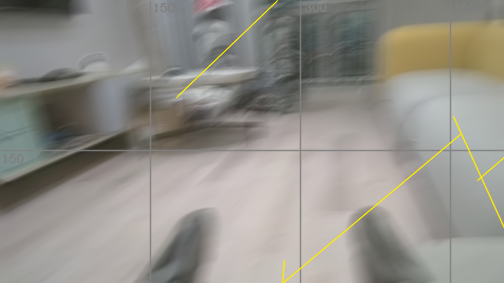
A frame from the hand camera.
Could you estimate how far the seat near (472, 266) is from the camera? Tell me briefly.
Around 0.43 m.
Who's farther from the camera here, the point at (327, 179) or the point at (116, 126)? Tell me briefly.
Looks like the point at (116, 126).
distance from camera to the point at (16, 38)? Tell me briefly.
Around 2.13 m.
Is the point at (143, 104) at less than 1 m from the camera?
No
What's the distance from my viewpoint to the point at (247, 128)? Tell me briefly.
Depth: 2.56 m.
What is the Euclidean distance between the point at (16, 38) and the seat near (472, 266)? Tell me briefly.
It's about 2.41 m.
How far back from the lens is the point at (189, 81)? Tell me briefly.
Roughly 2.31 m from the viewpoint.
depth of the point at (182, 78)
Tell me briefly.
I'd estimate 2.39 m.
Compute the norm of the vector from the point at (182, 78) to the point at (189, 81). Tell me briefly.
Roughly 0.11 m in a straight line.
